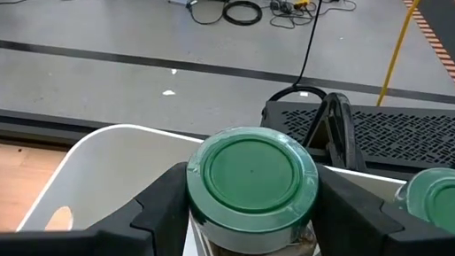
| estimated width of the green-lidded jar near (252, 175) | 4.0 cm |
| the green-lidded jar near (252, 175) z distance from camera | 9.3 cm |
